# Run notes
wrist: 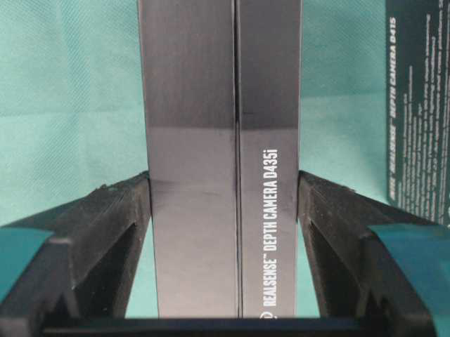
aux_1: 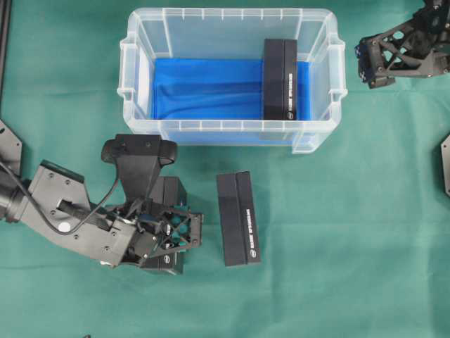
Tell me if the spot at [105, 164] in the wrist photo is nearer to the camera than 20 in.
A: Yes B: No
A: Yes
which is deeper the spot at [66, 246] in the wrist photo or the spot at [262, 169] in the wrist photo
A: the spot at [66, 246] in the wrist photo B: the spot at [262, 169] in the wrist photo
B: the spot at [262, 169] in the wrist photo
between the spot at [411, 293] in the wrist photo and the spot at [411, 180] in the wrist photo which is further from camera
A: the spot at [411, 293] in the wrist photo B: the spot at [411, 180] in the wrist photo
B: the spot at [411, 180] in the wrist photo
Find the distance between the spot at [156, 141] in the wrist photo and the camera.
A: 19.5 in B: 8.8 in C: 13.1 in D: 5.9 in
D: 5.9 in
